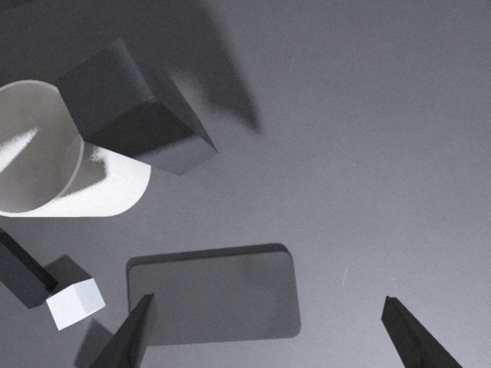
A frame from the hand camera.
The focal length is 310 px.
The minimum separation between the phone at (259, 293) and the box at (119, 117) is 7.7 centimetres.
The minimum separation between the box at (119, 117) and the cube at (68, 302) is 13.0 centimetres.
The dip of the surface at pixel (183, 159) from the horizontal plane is 90°.
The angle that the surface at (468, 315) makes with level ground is 0°.
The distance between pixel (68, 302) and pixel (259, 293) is 16.6 centimetres.
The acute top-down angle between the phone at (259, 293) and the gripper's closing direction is 7°.
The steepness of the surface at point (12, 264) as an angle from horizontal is 0°.
